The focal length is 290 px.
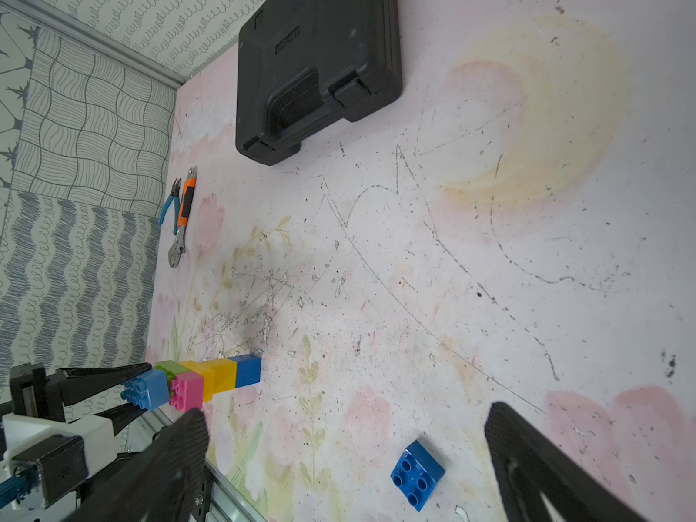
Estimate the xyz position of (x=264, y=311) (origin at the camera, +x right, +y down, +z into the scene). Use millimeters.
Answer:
(-122, 68, 425)

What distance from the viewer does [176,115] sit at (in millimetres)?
724

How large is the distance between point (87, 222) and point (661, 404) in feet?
2.977

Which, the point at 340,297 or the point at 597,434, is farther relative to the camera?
the point at 340,297

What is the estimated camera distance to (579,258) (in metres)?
0.206

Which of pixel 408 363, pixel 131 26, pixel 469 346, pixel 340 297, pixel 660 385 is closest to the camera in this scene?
pixel 660 385

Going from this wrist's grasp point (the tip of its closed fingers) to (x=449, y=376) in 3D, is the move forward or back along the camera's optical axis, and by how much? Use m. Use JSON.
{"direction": "forward", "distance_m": 0.158}

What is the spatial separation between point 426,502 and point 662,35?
0.363m

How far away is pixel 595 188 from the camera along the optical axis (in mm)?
204

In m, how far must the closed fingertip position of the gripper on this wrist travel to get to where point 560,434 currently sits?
0.193

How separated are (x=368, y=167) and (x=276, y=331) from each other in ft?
0.777

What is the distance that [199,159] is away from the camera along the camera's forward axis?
615mm

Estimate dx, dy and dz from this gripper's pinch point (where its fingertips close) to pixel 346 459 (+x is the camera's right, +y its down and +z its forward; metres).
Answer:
(-0.001, 0.147, 0.217)

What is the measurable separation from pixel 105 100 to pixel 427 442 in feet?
2.911

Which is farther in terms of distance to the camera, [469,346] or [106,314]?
[106,314]

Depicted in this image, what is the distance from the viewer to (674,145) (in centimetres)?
18.2

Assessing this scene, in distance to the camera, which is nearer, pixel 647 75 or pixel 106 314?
pixel 647 75

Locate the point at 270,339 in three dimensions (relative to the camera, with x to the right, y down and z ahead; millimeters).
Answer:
(-109, 102, 410)

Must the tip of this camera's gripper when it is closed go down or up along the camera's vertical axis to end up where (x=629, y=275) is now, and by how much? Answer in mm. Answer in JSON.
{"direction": "up", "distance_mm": 40}

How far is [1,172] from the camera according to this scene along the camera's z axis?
0.535m

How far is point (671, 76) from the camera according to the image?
7.28 inches

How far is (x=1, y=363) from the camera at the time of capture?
0.550 metres

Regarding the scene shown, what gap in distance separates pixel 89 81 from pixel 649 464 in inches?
39.44

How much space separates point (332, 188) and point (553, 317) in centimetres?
25.5

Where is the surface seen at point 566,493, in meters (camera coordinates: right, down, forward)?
(0.047, 0.047, 0.065)

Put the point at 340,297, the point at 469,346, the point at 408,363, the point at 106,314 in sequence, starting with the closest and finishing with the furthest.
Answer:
1. the point at 469,346
2. the point at 408,363
3. the point at 340,297
4. the point at 106,314

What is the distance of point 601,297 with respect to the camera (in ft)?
0.647
